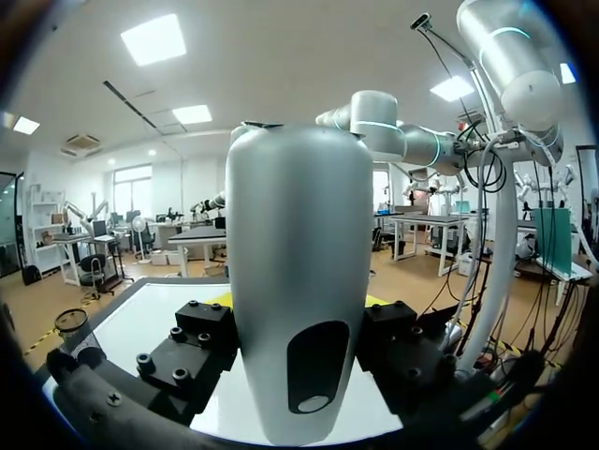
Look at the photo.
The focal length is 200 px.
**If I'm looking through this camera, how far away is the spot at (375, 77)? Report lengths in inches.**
Roughly 76.2 inches from the viewpoint.

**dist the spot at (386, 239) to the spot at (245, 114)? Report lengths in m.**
Looks like 3.651 metres.

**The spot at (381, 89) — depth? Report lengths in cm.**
It's roughly 222.8 centimetres from the lens.

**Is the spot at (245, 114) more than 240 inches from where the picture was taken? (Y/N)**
N.

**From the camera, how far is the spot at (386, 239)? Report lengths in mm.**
About 3856 millimetres.

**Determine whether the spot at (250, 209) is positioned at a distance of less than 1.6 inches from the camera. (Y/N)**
N.

